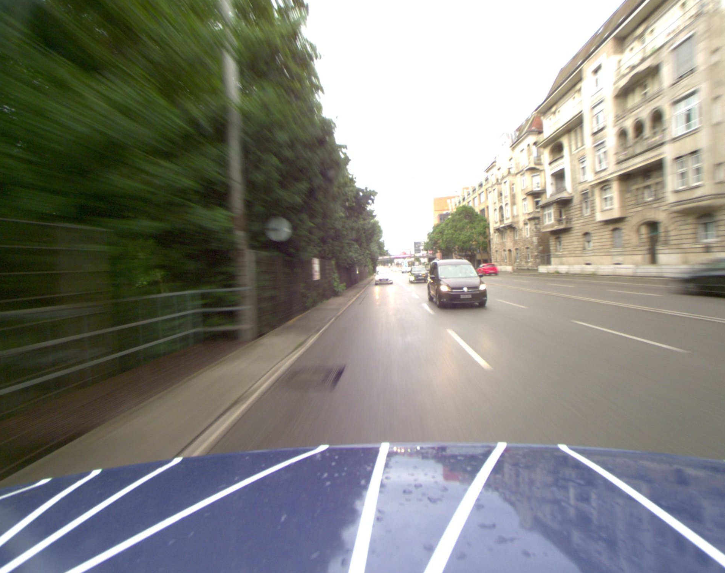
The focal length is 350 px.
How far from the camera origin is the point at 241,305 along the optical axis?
8.41 m

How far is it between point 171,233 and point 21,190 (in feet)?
6.46

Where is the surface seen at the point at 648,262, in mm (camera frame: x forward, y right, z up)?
(24547, 21680, 1770)

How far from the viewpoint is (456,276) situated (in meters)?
14.7

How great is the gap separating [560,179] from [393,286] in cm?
2533

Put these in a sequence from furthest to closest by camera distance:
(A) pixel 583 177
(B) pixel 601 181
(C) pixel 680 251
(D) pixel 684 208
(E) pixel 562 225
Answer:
1. (E) pixel 562 225
2. (A) pixel 583 177
3. (B) pixel 601 181
4. (C) pixel 680 251
5. (D) pixel 684 208

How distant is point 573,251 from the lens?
34.4 m

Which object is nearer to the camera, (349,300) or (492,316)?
(492,316)

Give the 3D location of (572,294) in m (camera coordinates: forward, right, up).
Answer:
(15.05, 9.54, -0.37)

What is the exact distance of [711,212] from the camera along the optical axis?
1886 centimetres

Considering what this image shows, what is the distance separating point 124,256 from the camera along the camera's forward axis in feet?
15.6

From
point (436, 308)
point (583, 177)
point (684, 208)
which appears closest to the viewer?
point (436, 308)

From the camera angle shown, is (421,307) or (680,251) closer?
(421,307)

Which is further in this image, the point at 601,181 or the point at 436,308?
the point at 601,181

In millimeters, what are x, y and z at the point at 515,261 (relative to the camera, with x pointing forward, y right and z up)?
(50622, 23333, 3747)

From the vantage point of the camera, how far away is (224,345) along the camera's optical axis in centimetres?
894

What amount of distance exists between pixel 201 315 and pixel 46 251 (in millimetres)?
4072

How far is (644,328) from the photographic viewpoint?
7610 millimetres

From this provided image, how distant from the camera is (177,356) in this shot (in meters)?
7.62

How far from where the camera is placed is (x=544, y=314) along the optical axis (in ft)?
34.1

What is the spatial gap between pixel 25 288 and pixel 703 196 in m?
27.9

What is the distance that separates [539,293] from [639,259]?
15363mm

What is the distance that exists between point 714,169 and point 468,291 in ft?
58.1
